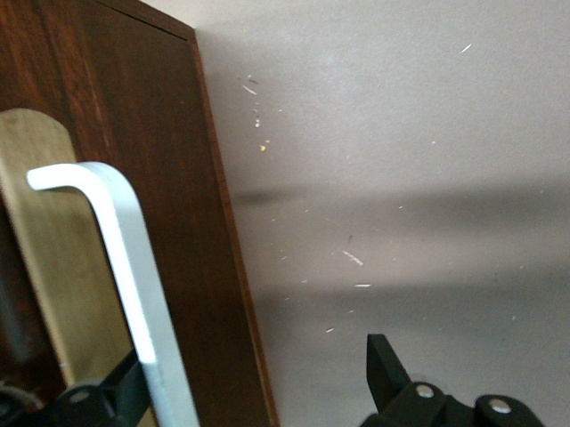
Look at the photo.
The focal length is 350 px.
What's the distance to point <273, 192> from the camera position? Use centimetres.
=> about 25.9 centimetres
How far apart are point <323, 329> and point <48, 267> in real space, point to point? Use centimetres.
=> about 20.4 centimetres
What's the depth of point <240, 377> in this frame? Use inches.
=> about 10.0 inches
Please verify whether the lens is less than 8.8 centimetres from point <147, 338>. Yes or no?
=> no
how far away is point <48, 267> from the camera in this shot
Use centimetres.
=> about 11.8 centimetres
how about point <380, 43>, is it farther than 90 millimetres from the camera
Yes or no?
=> yes
